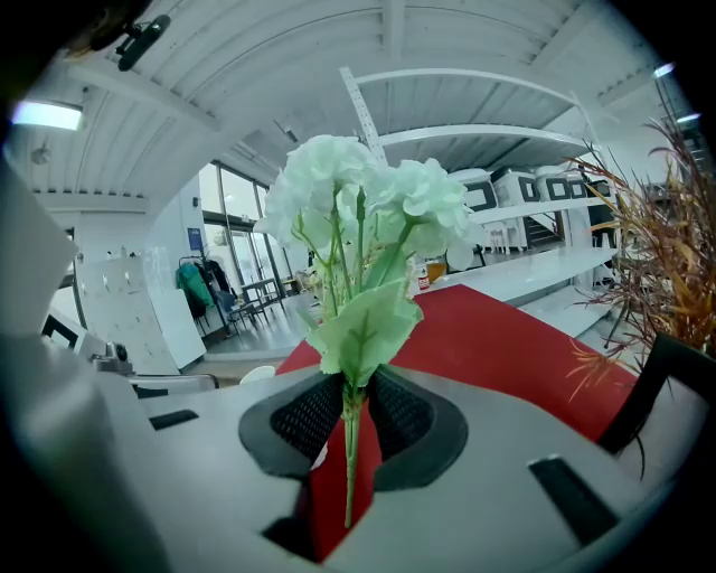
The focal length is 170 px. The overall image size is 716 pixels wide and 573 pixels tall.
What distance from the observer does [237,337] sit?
2.336 meters

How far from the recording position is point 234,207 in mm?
3803

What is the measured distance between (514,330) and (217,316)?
3.512m

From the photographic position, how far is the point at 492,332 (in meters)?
0.273

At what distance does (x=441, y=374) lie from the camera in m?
0.227

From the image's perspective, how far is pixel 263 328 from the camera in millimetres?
2512

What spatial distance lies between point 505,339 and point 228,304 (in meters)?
3.323

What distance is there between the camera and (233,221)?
371.1cm

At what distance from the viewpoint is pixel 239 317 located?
269.2cm

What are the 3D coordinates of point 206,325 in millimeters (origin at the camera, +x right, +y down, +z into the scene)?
(-2493, 689, 2181)

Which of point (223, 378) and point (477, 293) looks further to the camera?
point (223, 378)

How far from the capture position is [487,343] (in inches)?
9.98

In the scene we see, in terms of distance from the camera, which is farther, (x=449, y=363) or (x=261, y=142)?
(x=261, y=142)

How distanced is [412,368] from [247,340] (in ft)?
8.410

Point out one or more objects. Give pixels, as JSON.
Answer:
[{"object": "thin green stem", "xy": [349, 447]}, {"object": "blooms", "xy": [359, 190]}]

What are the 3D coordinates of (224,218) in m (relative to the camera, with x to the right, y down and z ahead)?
(-3.330, -1.583, 3.405)

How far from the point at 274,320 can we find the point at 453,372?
3.100 metres

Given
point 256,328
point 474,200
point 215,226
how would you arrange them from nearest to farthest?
point 474,200
point 256,328
point 215,226
